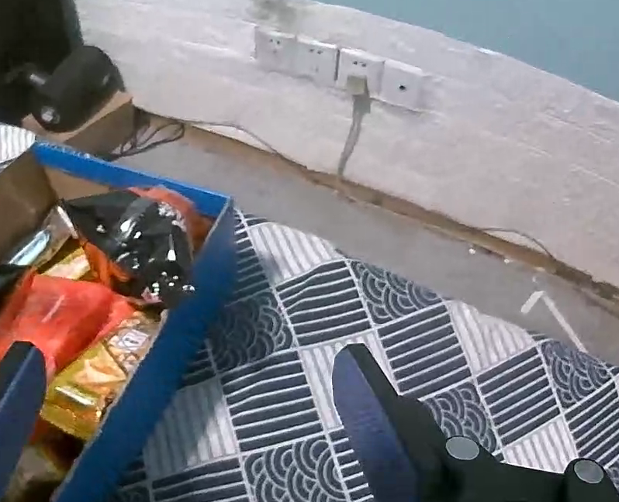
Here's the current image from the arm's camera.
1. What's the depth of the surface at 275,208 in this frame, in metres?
I'd say 1.015 metres.
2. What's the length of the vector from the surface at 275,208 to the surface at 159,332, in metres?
Around 0.744 metres.
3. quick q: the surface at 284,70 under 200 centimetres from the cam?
yes
